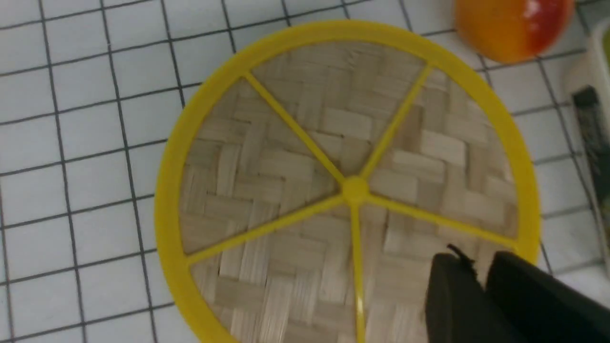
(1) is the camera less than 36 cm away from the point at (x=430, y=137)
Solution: yep
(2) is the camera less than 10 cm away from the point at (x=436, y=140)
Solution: nope
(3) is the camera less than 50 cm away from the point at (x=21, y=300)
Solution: yep
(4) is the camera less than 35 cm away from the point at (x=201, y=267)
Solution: yep
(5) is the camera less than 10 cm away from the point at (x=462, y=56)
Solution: nope
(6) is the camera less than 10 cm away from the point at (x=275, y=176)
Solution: nope
